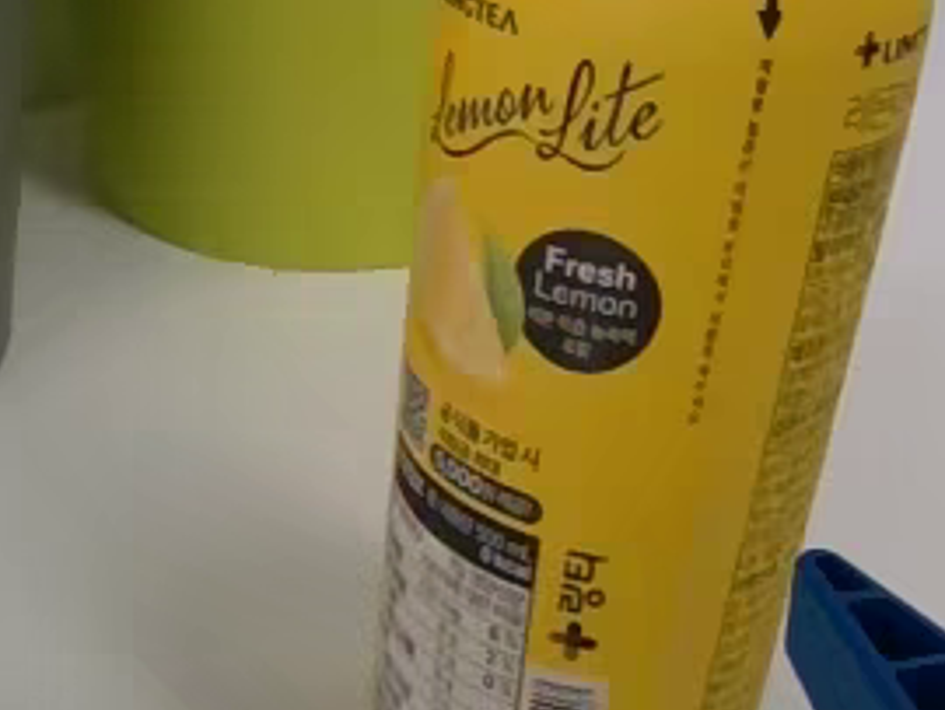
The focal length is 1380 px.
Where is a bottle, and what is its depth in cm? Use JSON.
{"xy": [670, 85], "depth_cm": 15.7}
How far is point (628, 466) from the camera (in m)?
0.179
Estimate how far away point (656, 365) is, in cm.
17.2
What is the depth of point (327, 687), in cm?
26.6
